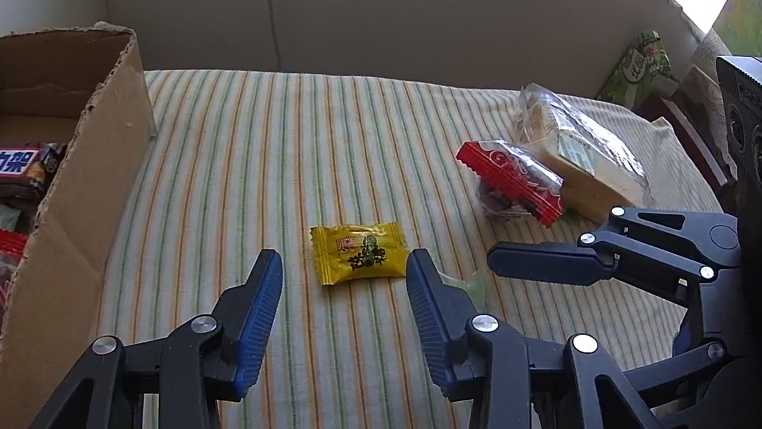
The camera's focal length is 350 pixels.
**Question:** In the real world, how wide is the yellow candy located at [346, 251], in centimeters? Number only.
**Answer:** 2.4

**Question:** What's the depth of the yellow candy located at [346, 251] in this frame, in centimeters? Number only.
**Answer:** 14.8

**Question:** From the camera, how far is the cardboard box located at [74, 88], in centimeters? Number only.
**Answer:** 16.0

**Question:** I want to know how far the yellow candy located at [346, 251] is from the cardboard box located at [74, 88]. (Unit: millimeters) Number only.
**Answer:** 187

